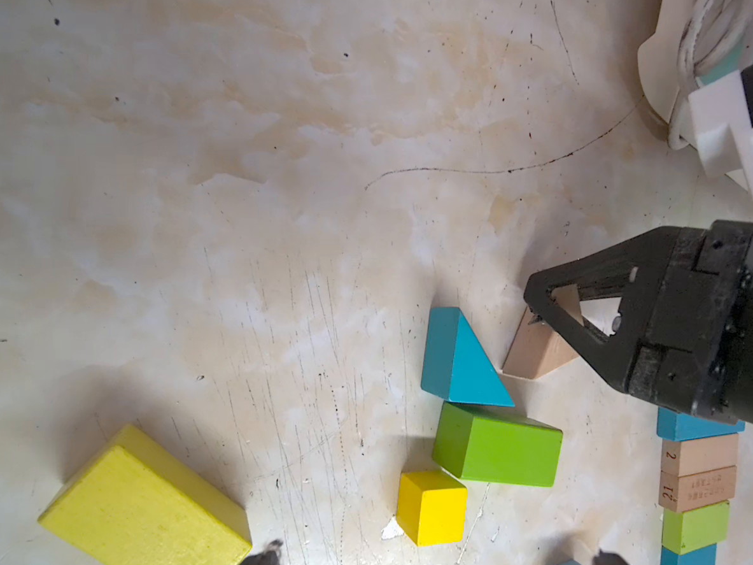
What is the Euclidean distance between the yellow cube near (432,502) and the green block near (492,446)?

3.8 cm.

